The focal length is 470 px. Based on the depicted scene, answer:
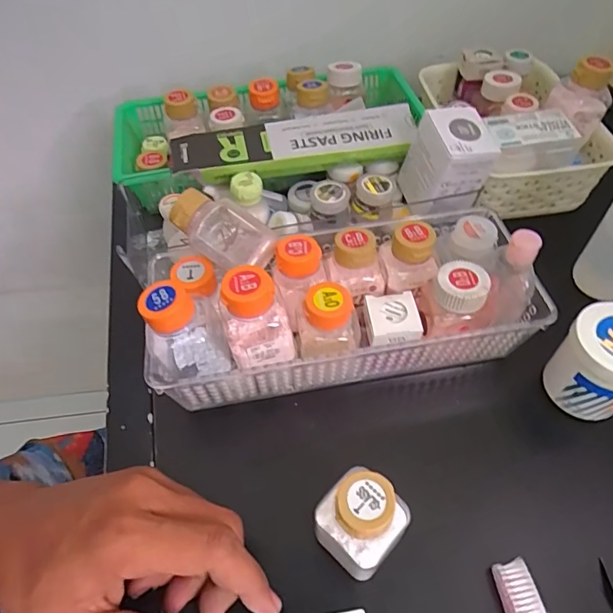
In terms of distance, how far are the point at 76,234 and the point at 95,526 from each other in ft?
1.78

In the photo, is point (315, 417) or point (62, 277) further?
point (62, 277)

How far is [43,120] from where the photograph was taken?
1.599 ft

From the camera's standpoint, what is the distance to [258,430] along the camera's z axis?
0.36 meters

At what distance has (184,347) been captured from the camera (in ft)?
1.10

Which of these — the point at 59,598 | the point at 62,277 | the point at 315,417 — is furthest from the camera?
the point at 62,277

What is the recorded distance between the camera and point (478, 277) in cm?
31.5

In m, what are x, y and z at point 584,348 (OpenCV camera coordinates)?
(0.168, 0.025, 0.287)

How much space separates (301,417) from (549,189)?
295mm

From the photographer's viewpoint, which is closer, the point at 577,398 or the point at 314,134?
the point at 577,398

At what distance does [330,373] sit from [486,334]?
0.10 m

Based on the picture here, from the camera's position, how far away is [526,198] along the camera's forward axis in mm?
429

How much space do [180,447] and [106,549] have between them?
5.47 inches

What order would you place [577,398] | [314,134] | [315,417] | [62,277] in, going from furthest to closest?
[62,277] > [314,134] > [315,417] > [577,398]

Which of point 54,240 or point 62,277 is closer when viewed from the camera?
point 54,240

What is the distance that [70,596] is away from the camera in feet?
0.74

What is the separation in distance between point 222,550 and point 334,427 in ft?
0.51

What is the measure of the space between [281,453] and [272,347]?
11.3cm

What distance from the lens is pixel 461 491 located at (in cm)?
51.0

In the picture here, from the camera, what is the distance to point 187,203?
1.028 feet

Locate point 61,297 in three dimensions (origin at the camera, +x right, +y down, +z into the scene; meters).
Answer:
(-0.410, -0.016, 0.792)

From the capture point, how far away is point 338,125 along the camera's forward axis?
0.40 metres

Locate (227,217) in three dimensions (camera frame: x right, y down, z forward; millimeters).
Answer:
(-54, -61, 324)
